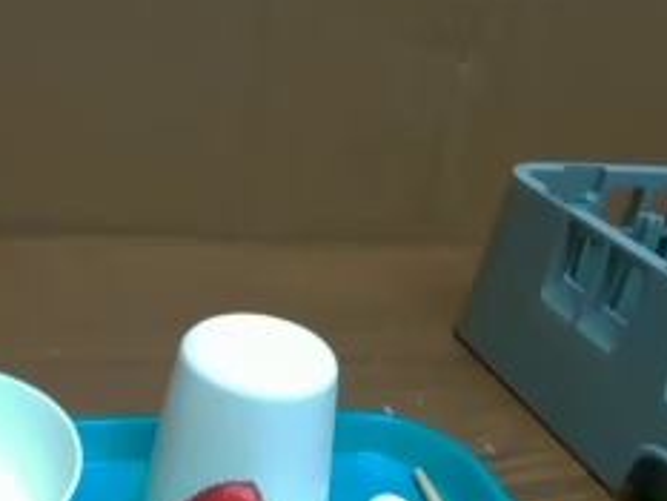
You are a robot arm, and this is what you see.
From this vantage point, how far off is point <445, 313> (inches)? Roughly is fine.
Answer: 23
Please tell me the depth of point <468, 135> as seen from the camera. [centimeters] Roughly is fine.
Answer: 68
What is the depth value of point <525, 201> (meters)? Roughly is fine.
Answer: 0.53
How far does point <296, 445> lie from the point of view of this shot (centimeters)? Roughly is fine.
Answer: 32
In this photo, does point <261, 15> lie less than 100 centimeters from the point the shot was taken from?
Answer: Yes
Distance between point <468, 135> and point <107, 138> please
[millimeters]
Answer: 252
